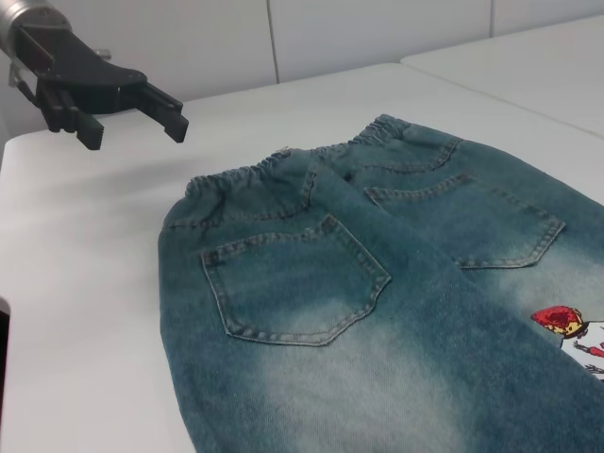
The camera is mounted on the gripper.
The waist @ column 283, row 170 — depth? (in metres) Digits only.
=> 0.551
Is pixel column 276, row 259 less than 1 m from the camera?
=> Yes
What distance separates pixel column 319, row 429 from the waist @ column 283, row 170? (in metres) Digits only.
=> 0.298
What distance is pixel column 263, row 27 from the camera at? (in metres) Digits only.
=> 0.853
